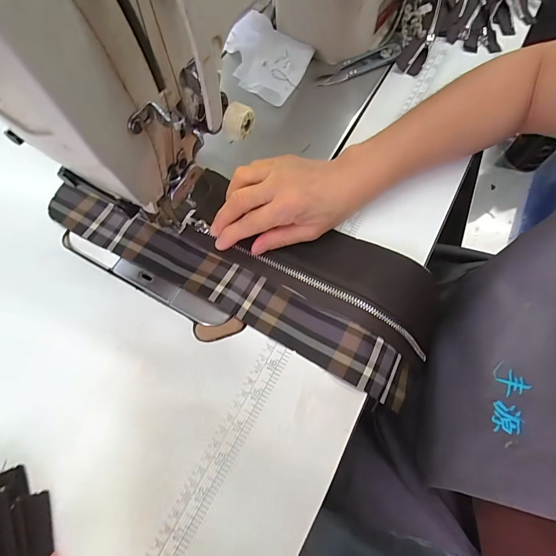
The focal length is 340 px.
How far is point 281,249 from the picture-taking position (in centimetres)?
29.9

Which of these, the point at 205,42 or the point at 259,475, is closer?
the point at 205,42

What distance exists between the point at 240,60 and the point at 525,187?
24.07 inches

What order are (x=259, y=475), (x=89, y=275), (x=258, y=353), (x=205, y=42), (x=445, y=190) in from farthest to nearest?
1. (x=445, y=190)
2. (x=89, y=275)
3. (x=258, y=353)
4. (x=259, y=475)
5. (x=205, y=42)

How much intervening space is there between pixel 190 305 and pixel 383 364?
166 mm

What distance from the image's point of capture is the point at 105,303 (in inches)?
11.52

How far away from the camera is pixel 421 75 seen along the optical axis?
38.3 cm

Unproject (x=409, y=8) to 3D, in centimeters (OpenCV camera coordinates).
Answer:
(14.8, -30.3, 38.2)

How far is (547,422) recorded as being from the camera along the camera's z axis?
0.590 ft

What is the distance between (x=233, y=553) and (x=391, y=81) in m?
0.46

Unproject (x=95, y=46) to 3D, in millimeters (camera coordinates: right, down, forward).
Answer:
(-70, -89, 131)

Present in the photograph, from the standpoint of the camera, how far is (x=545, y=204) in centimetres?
67.8

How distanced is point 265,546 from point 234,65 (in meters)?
0.45

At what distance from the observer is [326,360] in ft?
0.88

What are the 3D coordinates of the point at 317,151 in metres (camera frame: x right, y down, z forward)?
(0.047, -0.150, 0.404)

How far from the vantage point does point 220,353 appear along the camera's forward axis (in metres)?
0.28

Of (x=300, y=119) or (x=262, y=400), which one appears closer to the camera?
(x=262, y=400)

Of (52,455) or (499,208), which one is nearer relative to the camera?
(52,455)

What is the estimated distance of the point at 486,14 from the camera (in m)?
0.41

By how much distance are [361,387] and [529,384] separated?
106 millimetres

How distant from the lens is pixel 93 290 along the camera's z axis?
0.30m

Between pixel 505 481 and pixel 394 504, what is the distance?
23.7cm

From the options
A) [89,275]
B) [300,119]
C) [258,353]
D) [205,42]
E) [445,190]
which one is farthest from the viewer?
[300,119]
